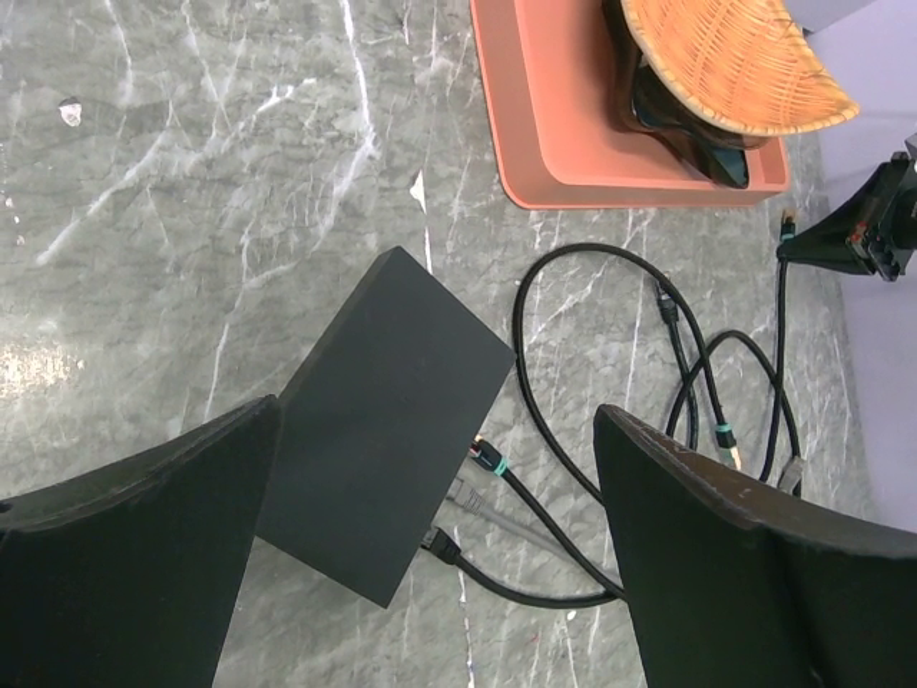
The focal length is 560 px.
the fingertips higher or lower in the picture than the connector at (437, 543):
higher
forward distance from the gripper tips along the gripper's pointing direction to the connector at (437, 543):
3.1 cm
